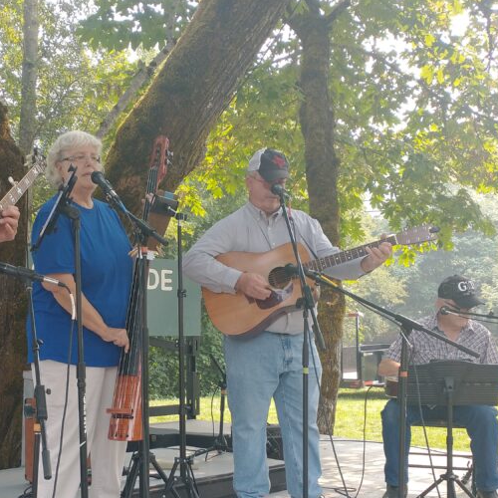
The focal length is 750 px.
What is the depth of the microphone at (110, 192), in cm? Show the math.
Opposite edges: (94, 171), (122, 212)
Physical size across the view ≈ 17.3 cm
Apparent size = sqrt((122 - 94)^2 + (212 - 171)^2) = 50 px
Depth = focal length * physical size / apparent size = 750 * 17.3 / 50 = 259.5 cm
